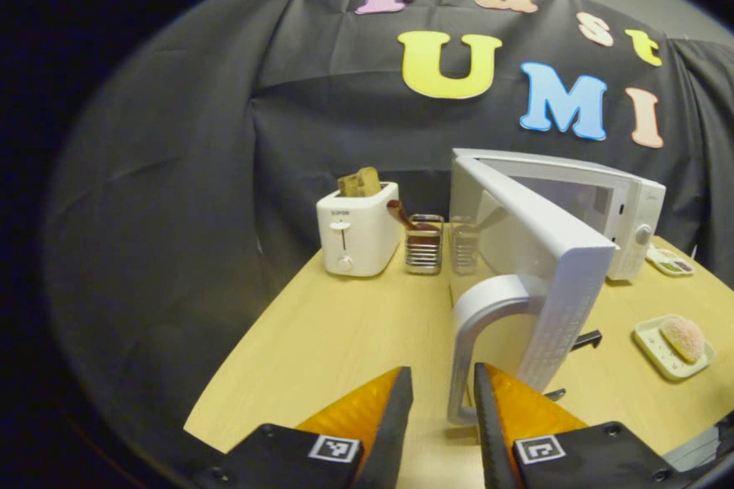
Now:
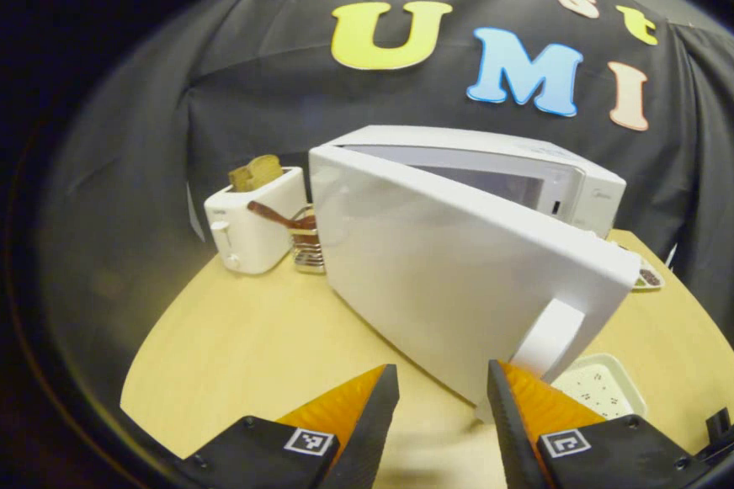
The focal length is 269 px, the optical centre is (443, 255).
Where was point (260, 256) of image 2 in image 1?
[375, 257]
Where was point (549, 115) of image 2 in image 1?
[584, 140]
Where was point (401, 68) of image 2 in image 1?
[467, 98]
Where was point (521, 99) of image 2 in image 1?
[562, 127]
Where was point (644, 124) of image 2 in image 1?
[659, 142]
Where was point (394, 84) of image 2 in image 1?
[459, 112]
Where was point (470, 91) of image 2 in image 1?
[523, 120]
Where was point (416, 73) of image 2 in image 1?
[477, 103]
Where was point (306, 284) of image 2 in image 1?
[418, 285]
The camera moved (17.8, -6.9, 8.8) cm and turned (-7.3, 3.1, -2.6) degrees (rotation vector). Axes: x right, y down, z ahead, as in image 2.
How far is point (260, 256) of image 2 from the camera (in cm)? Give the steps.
Same point in image 1: (375, 257)
Lens distortion: too large to triangulate
Depth ~ 40.9 cm
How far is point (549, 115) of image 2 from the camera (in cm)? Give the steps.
Same point in image 1: (584, 140)
Lens distortion: too large to triangulate
Depth ~ 70.3 cm
